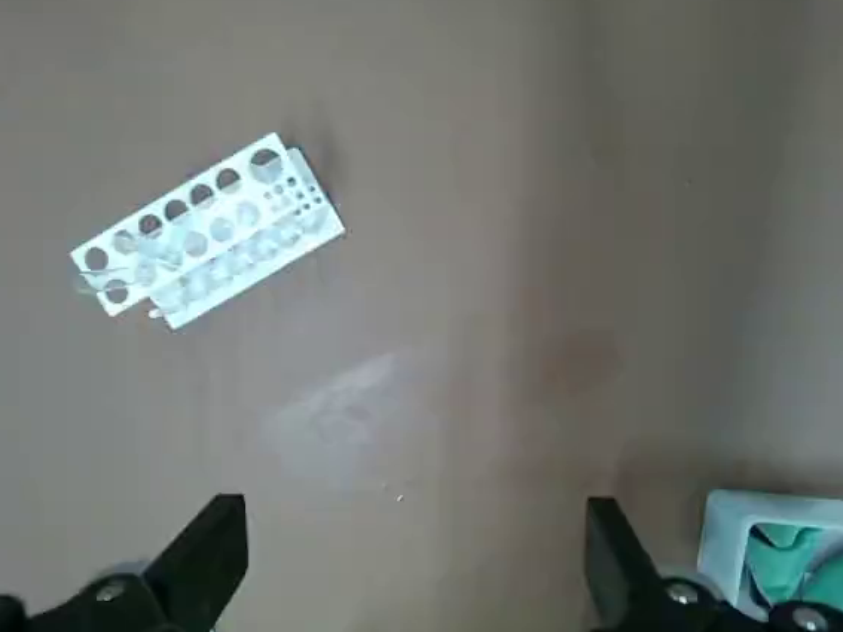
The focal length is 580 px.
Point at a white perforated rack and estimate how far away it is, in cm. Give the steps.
Pixel: (250, 214)
Edges: (100, 302), (314, 178)
Apparent size = √((314 - 100)² + (302 - 178)²) = 247 px
Actual size ≈ 23.8 cm
Depth = focal length × actual size / apparent size = 580 × 23.8 / 247 = 55.9 cm
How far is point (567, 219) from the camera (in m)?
0.62
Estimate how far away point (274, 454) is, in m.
0.66
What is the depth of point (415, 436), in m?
0.66
